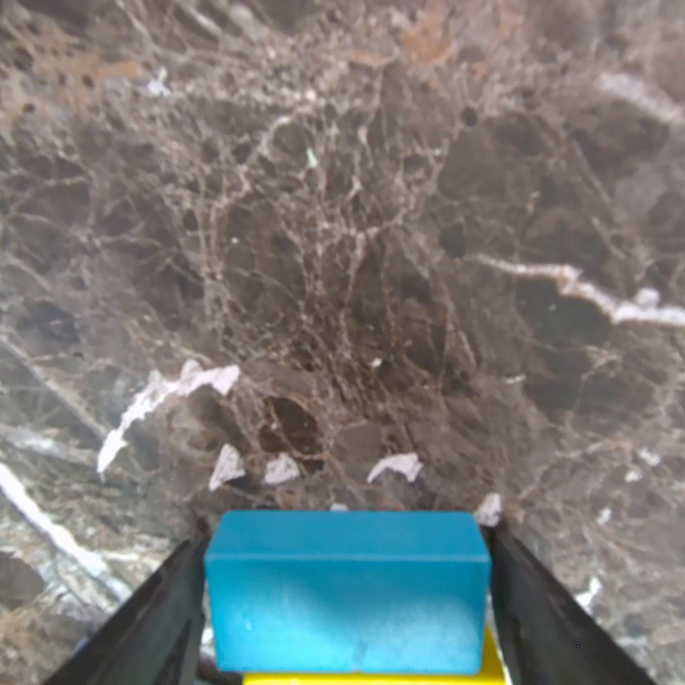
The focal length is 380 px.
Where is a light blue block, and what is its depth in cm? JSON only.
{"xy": [337, 591], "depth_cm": 8.2}
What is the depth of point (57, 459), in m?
0.091
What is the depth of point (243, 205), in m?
0.076
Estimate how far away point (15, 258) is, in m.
0.079
